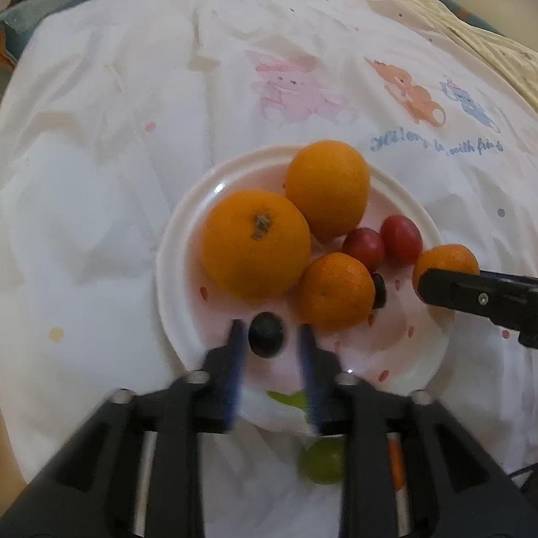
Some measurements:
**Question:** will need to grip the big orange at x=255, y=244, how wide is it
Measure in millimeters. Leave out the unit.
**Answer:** 60

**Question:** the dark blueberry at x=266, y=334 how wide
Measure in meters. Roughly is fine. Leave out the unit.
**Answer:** 0.02

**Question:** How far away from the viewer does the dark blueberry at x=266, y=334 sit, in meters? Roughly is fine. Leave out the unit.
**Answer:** 0.12

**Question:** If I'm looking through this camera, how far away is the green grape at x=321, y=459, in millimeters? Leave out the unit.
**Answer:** 113

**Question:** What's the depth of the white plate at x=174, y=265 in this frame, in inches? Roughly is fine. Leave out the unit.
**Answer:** 5

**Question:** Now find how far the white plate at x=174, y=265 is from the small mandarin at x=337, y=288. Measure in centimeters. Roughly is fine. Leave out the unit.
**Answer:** 9

